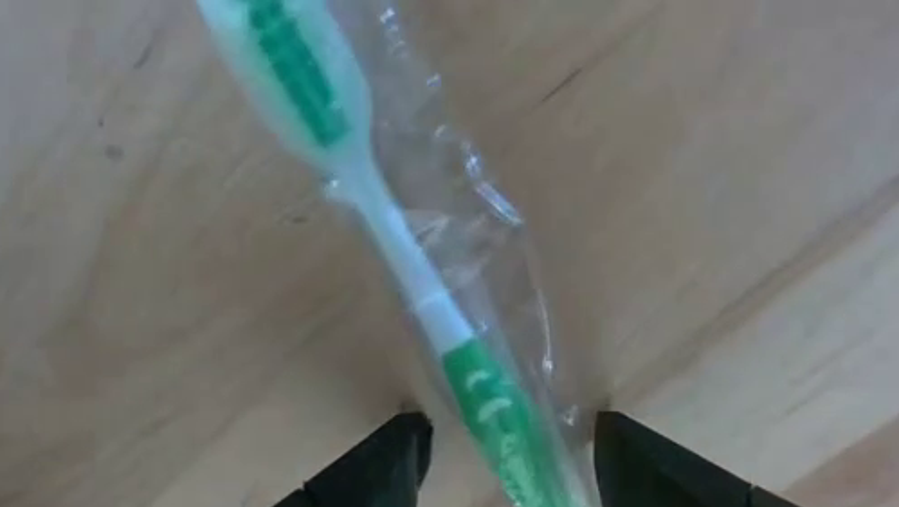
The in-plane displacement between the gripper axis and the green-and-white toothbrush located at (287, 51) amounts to 3 cm left and 6 cm up.
